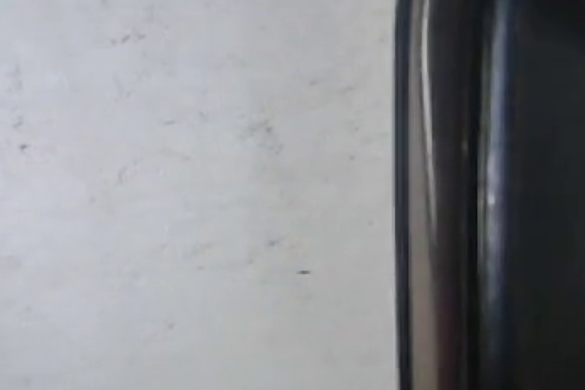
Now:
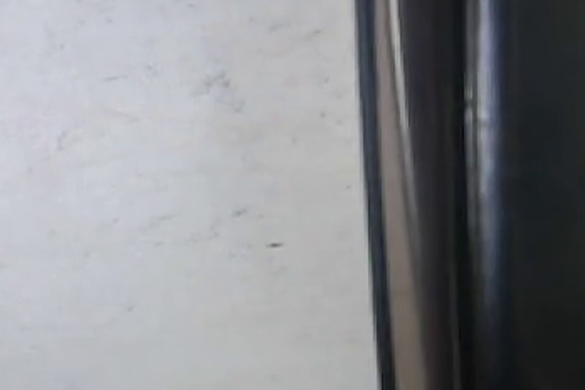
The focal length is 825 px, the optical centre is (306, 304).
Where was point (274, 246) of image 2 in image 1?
[304, 273]
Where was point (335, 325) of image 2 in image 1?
[355, 346]
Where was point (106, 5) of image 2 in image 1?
[169, 60]
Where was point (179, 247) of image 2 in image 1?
[218, 272]
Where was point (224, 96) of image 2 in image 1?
[266, 140]
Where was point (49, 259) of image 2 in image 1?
[102, 280]
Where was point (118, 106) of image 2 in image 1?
[173, 146]
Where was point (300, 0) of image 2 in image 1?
[335, 61]
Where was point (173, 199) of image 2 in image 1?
[216, 229]
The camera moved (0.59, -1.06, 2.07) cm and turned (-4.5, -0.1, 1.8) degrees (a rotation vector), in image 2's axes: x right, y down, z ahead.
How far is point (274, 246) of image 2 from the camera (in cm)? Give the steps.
Same point in image 1: (304, 273)
Lens distortion: small
Corrected for the turn = (304, 273) rotated by (4.5, 0.1, -1.8) degrees = (303, 208)
Parallax in y = 208 - 246 = -38 px
Pixels from centre = 208 - 304 = -96 px
Depth = (focal length * move down - pixels from centre * move ahead) / parallax = (825 * (-1.06) - (-96) * 2.07) / (-38) = (-874.5 - (-198.72)) / (-38) = -675.78 / (-38) = 17.8 cm
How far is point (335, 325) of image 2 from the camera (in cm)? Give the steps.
Same point in image 1: (355, 346)
Lens distortion: small
Corrected for the turn = (355, 346) rotated by (4.5, 0.1, -1.8) degrees = (357, 280)
Parallax in y = 280 - 325 = -45 px
Pixels from centre = 280 - 304 = -24 px
Depth = (focal length * move down - pixels from centre * move ahead) / parallax = (825 * (-1.06) - (-24) * 2.07) / (-45) = (-874.5 - (-49.68)) / (-45) = -824.82 / (-45) = 18.3 cm
